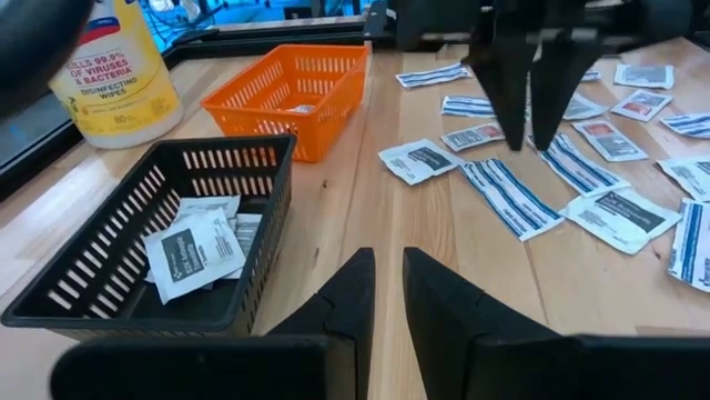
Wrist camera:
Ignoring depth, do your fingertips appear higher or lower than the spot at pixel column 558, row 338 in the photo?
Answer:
Higher.
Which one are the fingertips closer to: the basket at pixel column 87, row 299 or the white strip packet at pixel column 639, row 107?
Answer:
The basket.
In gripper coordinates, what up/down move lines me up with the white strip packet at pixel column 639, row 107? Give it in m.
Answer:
Up by 0.025m.
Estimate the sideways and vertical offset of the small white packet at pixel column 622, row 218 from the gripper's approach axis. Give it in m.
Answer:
Right by 0.171m, then down by 0.037m.
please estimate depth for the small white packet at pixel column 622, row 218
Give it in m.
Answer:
0.244m.
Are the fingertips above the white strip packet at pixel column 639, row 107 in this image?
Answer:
No.
